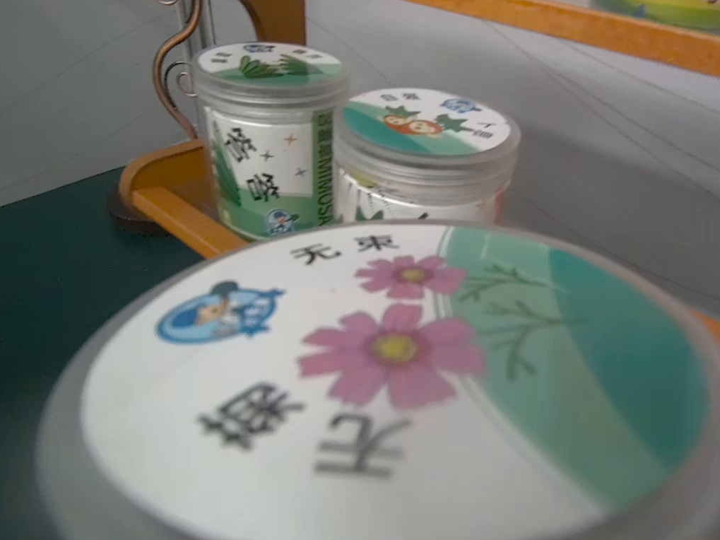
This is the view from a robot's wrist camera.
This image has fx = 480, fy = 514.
Question: Is the spot at <421, 218> nearer to the point the photo was taken from than the spot at <628, 15>? Answer yes or no.
Answer: no

Question: So how far is the spot at <434, 166> from the spot at <421, 218>, in cm?
Answer: 2.1 cm

Question: How far is the spot at <628, 15> from the spot at <210, 126>, in cm?
Answer: 20.4 cm

Question: Range to the spot at <75, 398>, in cm?
Answer: 7.5 cm

Question: As seen in the photo, which lies farther from the camera: the spot at <210, 126> or the spot at <11, 87>?
Answer: the spot at <11, 87>

Question: The spot at <218, 229>: how much farther than the spot at <434, 166>, in cm?
Answer: 9.9 cm

